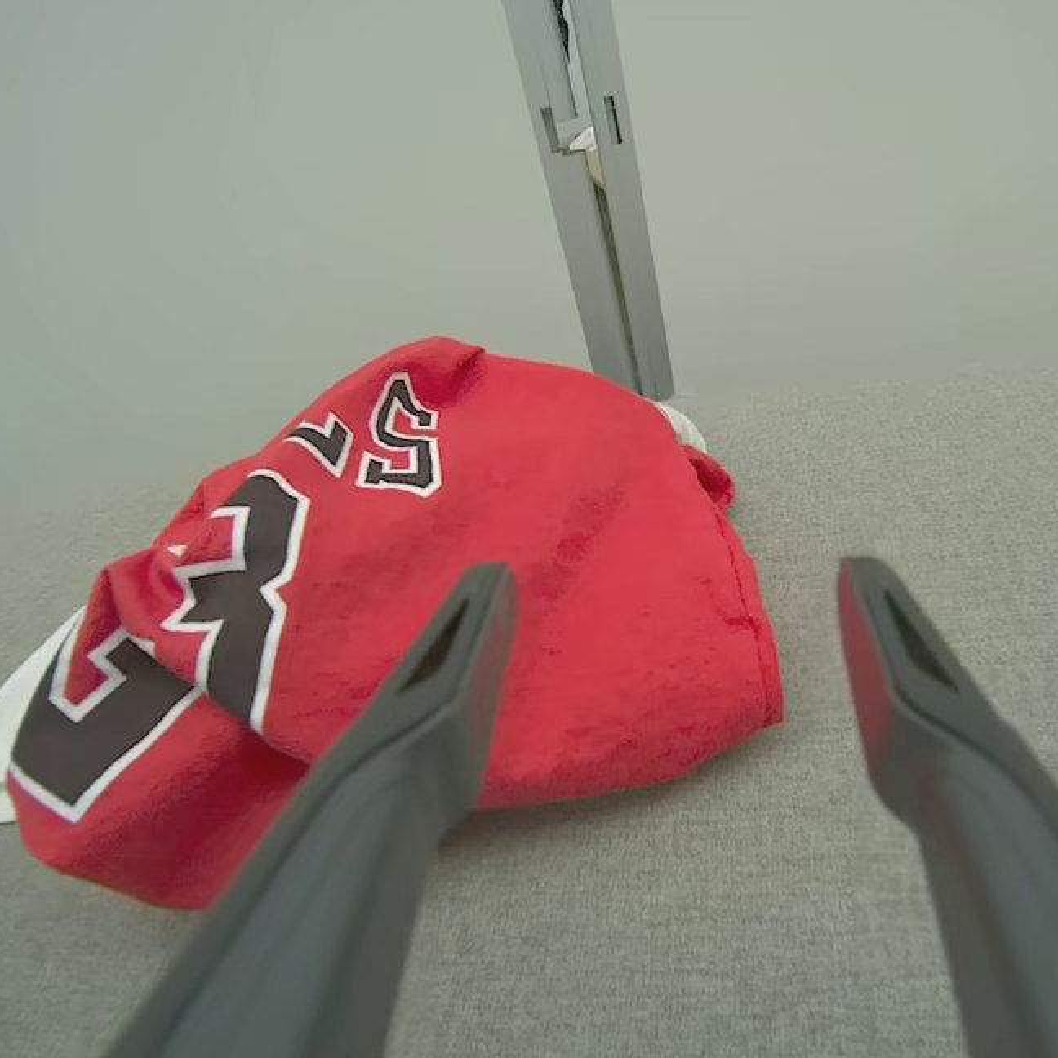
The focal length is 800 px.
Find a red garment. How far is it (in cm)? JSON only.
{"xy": [469, 459], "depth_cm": 24.5}
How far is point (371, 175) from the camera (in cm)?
69.2
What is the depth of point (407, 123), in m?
0.666
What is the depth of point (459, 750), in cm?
8.5
